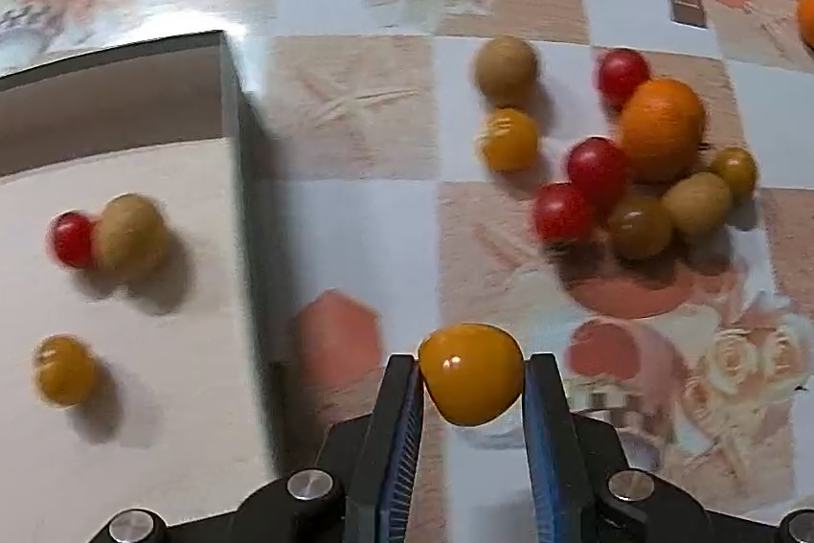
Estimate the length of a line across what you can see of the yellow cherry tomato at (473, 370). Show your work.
Real size ≈ 2.1 cm
Endpoints: (460, 324), (489, 422)
Size in pixels = √((489 - 460)² + (422 - 324)²) = 102 px
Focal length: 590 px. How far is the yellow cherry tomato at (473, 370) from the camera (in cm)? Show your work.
Distance from the camera = focal length × real size / size in pixels = 590 × 2.1 / 102 = 12.1 cm
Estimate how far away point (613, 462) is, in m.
0.09
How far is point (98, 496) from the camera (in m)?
0.15
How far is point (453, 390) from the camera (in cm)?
11.3
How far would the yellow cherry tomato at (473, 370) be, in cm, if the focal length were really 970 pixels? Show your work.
Distance from the camera = focal length × real size / size in pixels = 970 × 2.1 / 102 = 20.0 cm
